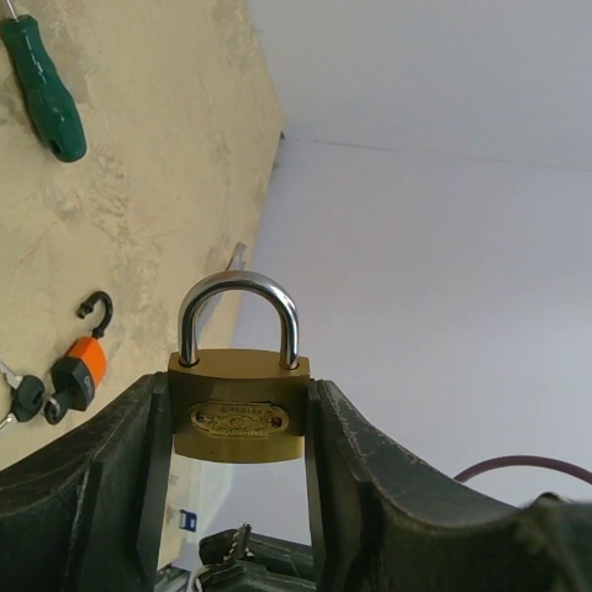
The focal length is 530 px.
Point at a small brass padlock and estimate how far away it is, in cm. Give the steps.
Position in the image: (236, 387)
Endpoints: (169, 366), (308, 366)
Size in the image = 308 − 169 = 139 px
Actual size ≈ 3.5 cm
Depth = focal length × actual size / size in the image = 530 × 3.5 / 139 = 13.3 cm
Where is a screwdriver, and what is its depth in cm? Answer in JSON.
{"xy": [47, 98], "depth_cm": 31.6}
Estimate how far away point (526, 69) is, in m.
0.651
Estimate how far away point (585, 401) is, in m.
0.748
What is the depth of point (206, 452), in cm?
14.2
